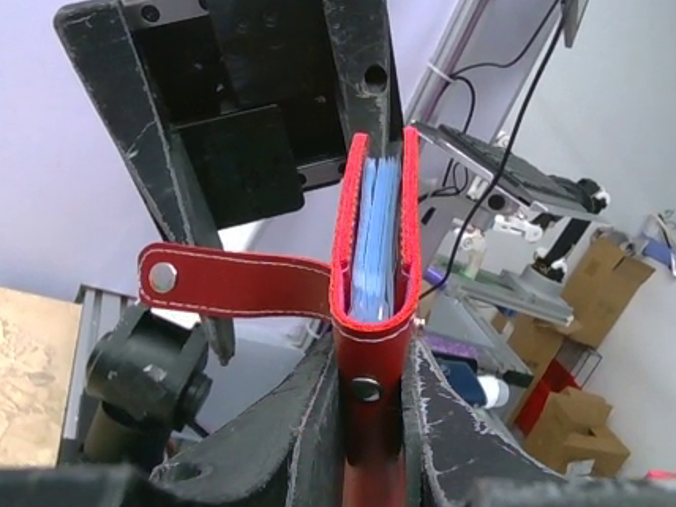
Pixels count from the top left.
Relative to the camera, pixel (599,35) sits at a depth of 235.2cm.
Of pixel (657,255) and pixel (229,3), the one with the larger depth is pixel (657,255).
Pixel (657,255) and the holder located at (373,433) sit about 299.2cm from each other.
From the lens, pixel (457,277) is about 146.0cm away.
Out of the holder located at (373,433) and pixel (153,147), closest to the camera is the holder located at (373,433).
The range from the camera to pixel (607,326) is 283.4cm.
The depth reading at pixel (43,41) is 65.5cm.
